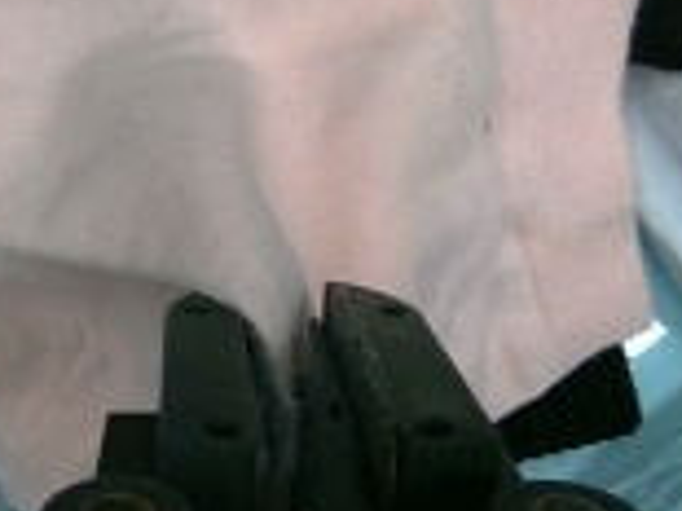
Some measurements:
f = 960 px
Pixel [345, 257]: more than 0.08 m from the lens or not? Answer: Yes.
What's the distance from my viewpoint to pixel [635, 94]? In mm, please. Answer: 178
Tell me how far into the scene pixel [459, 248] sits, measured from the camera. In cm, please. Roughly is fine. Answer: 15
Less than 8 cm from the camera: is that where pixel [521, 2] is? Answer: No.
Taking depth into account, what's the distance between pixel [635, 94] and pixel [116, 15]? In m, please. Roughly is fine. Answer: 0.09
